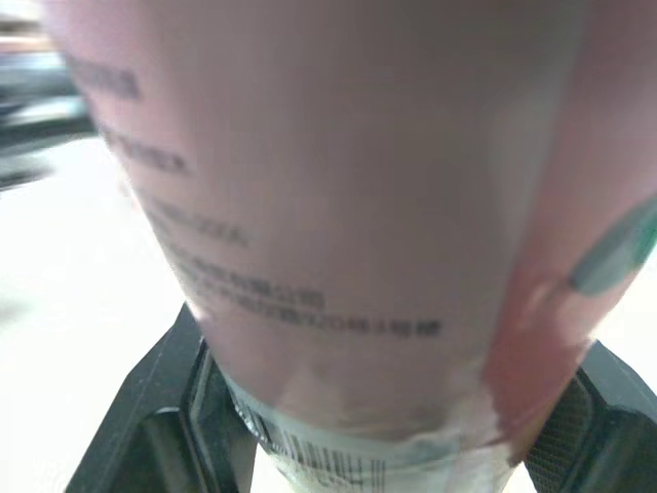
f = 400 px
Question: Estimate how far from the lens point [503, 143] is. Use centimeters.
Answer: Approx. 3.5 cm.

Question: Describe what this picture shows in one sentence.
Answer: A close-up, slightly blurry view of a pink container with printed text and a barcode, held between two dark gripper fingers over a bright white surface.

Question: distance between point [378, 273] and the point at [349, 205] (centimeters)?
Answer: Approx. 0.9 cm.

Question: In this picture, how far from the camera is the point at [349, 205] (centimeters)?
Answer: Approx. 3.8 cm.

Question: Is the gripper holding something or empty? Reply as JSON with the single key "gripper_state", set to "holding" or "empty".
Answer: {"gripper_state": "holding"}

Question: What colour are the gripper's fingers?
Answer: Black or dark grey

